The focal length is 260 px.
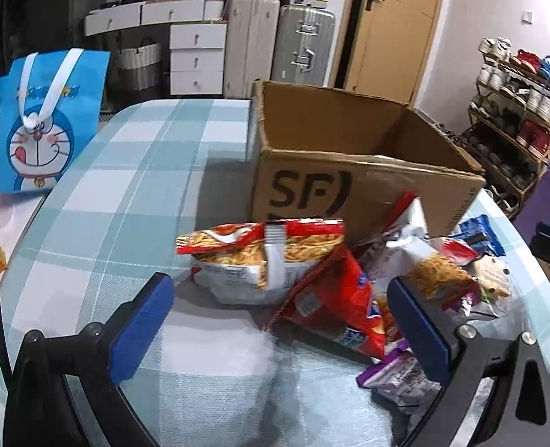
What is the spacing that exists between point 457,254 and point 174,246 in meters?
0.262

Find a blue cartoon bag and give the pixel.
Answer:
[42, 128]

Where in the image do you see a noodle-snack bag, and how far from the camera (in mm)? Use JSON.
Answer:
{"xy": [262, 256], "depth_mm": 142}

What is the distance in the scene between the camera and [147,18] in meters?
1.086

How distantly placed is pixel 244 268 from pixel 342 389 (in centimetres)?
12.1

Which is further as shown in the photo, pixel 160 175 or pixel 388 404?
pixel 160 175

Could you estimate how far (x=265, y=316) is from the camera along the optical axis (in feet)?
0.636

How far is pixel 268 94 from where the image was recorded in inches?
10.82

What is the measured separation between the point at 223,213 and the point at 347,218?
13.8cm

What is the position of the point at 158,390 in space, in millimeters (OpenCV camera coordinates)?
(-82, 120, 138)

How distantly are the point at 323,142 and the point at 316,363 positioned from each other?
26.1cm

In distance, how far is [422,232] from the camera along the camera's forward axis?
0.558 ft

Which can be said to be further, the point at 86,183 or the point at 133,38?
the point at 133,38

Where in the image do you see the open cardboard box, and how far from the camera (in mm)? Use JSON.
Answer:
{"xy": [354, 174], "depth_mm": 159}

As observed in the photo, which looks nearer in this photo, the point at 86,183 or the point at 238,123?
the point at 86,183

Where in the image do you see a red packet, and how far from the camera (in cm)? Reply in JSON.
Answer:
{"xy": [337, 306], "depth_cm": 14.6}

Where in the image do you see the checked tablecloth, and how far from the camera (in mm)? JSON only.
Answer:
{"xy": [122, 198], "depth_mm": 264}

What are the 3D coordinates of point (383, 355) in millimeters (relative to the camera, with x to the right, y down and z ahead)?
(77, 98, 156)

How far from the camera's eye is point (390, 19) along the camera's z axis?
1478 mm

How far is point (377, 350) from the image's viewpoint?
0.154m

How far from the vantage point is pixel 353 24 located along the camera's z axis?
158.4 cm

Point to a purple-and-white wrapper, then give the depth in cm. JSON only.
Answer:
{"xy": [400, 377], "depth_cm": 14.2}

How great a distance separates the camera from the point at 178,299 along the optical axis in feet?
0.637
